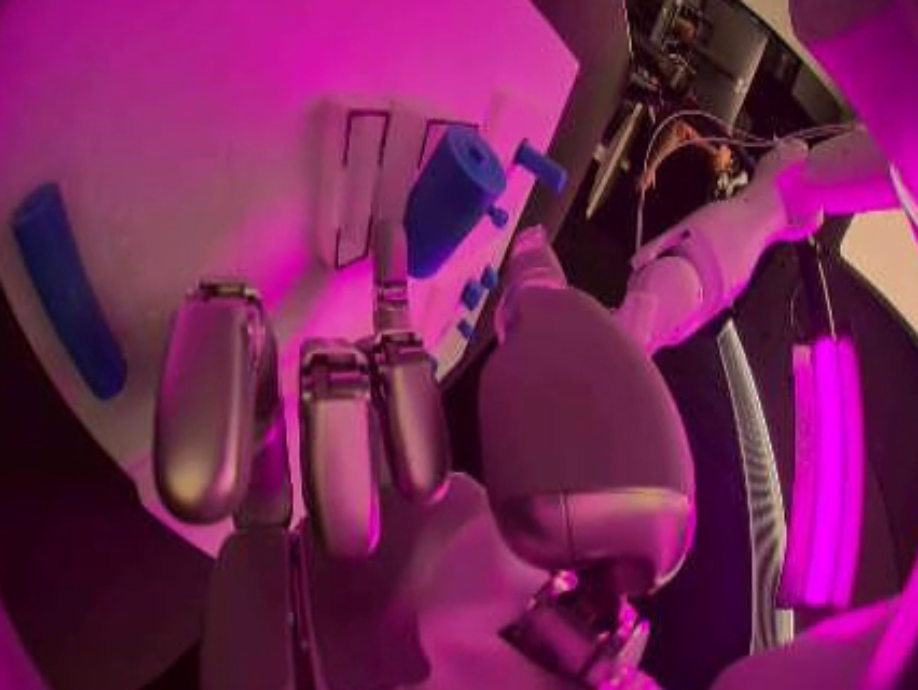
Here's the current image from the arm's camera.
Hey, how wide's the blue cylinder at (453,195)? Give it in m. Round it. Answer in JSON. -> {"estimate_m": 0.03}
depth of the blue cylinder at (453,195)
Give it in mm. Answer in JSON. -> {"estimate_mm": 115}
